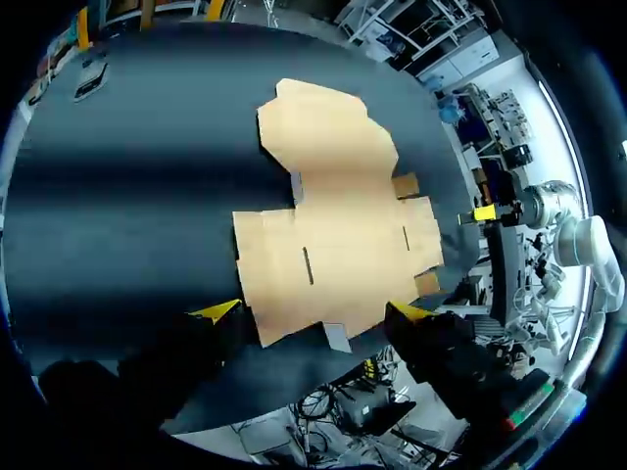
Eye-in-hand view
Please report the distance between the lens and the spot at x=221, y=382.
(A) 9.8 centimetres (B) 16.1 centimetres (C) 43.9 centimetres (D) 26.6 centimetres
(B)
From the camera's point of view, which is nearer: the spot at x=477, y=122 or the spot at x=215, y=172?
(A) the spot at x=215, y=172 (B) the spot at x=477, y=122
(A)
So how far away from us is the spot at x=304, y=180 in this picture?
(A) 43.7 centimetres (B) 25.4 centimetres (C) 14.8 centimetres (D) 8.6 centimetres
(B)
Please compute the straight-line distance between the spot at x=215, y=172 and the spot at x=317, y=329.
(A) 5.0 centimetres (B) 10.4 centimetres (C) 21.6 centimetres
(C)
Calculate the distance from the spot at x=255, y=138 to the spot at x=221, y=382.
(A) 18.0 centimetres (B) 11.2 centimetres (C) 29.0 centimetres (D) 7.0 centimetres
(C)
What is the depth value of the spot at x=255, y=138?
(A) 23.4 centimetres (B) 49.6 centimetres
(A)
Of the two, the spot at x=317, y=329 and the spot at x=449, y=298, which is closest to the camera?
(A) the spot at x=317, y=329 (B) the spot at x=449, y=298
(A)
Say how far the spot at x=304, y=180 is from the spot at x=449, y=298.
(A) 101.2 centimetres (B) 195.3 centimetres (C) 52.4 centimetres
(B)
